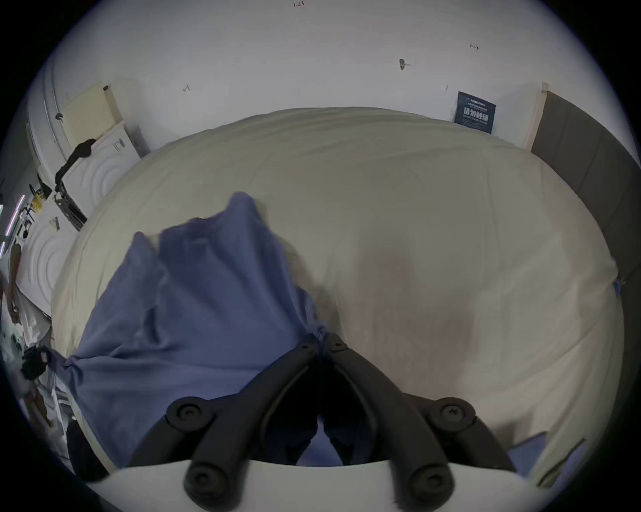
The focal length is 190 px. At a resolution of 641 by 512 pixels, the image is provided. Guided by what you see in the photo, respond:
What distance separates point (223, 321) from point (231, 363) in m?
0.035

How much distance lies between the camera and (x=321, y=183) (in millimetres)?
233

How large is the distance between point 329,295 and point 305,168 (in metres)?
0.198

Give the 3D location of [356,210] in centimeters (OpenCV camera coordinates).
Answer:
(3.8, -5.0, 19.7)

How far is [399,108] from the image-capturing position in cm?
53.0

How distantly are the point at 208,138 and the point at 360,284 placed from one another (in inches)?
27.74

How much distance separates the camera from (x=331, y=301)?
146 mm

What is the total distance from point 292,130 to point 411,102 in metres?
0.498

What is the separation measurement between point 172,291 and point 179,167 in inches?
17.15

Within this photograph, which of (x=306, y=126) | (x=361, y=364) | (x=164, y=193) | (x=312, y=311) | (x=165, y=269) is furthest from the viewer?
(x=306, y=126)

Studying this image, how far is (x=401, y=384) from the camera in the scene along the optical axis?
104 mm

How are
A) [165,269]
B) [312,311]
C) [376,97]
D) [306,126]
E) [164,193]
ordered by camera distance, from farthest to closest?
[376,97]
[306,126]
[164,193]
[165,269]
[312,311]

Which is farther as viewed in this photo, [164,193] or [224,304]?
[164,193]

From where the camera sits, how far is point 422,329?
0.403 feet

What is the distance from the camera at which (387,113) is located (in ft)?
1.447

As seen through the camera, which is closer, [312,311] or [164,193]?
[312,311]

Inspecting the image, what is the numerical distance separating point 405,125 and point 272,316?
19.57 inches

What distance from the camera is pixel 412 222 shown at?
0.179m

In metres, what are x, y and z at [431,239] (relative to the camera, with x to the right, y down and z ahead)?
(0.108, -0.016, 0.164)

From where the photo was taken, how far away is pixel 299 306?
0.135 m

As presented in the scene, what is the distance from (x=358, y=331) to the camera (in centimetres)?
13.0

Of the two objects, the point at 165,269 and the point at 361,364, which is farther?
the point at 165,269

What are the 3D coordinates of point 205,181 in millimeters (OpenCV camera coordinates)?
(-213, -139, 292)
